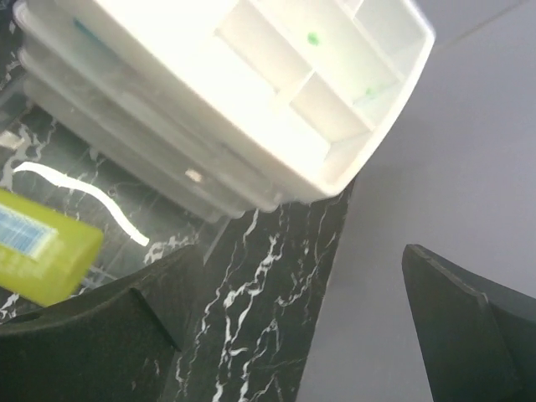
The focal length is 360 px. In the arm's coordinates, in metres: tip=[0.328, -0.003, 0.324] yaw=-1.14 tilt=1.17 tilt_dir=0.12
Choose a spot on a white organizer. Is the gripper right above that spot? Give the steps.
White organizer: at (275, 79)
Where the gripper would land: (136, 267)
Offset right in the picture ≈ 0.037 m
Offset up in the picture ≈ 0.129 m
Picture right, in the arm's axes = (cos(yaw), sin(yaw)) = (cos(-1.14), sin(-1.14)) = (0.418, -0.909)
Picture up, in the arm's axes = (-sin(yaw), cos(yaw)) = (0.909, 0.418)
Move = offset right × picture right + offset up × picture up = 0.037 × (0.418, -0.909) + 0.129 × (0.909, 0.418) = (0.133, 0.020) m
Goal = tip + move = (0.328, -0.003) + (0.133, 0.020) = (0.461, 0.017) m
Length of the move = √(0.133² + 0.020²) = 0.134 m
Lined up (within 0.02 m)? 0.134 ≥ 0.02, so no
